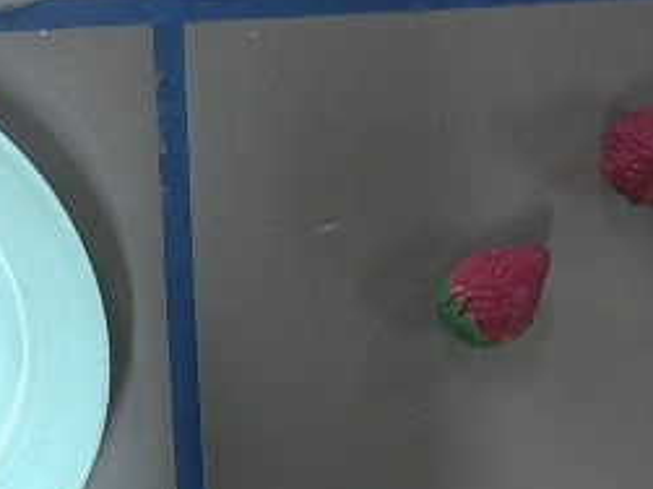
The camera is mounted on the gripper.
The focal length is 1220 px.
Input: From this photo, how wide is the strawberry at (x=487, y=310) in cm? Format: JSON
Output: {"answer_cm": 3}
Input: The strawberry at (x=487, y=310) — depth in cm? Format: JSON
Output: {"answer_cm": 40}
